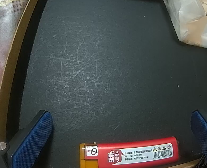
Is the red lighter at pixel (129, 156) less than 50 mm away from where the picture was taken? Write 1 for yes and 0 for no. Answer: 0
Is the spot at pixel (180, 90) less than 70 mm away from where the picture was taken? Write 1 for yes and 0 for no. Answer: 0
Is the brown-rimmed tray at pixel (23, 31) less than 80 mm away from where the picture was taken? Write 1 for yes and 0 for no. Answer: 0
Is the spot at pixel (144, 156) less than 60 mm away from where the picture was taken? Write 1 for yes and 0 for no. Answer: 0
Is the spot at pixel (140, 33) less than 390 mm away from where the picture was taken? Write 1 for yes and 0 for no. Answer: 1
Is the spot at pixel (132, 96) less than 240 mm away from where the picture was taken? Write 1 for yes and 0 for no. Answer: 1
